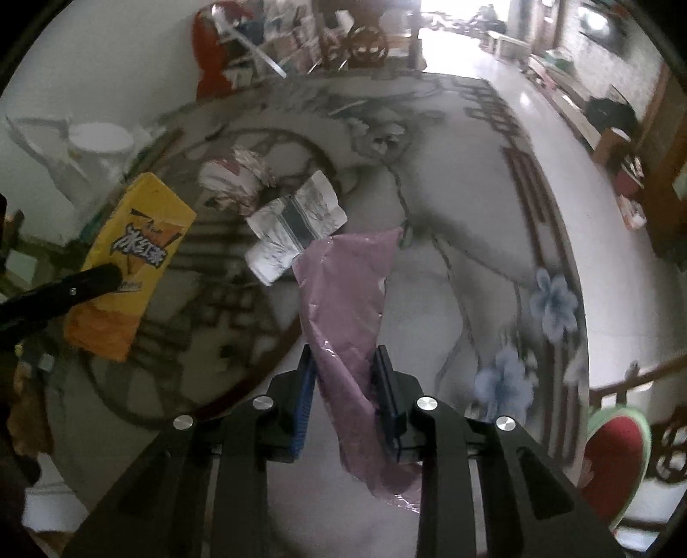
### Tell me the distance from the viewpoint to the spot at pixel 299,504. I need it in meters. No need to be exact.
The spot at pixel 299,504 sits about 0.14 meters away.

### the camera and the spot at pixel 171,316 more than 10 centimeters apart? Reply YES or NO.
YES.

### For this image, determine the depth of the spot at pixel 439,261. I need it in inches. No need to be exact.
Roughly 8 inches from the viewpoint.

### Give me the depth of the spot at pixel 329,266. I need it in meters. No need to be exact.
0.13 meters from the camera.

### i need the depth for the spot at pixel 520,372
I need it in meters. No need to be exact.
I'd estimate 0.16 meters.

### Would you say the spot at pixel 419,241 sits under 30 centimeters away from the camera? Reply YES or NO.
YES.

